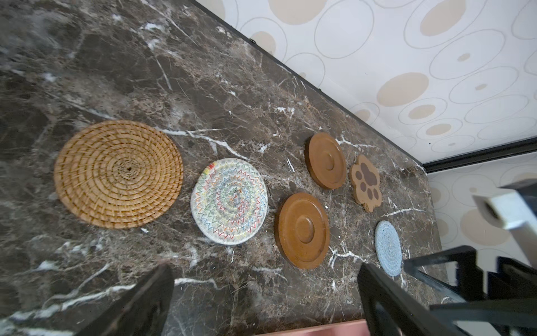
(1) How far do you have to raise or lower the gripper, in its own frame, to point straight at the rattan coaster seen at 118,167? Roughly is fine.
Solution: The rattan coaster seen at 118,167 is 3 millimetres up.
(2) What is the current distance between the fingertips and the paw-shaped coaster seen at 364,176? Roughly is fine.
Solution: 416 millimetres from the fingertips.
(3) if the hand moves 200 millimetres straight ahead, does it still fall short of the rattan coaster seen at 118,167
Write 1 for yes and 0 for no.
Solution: 0
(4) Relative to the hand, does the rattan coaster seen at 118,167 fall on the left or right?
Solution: Going by the photo, left.
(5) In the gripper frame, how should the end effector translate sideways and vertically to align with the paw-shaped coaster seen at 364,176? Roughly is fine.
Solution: Go 235 millimetres right and 125 millimetres down.
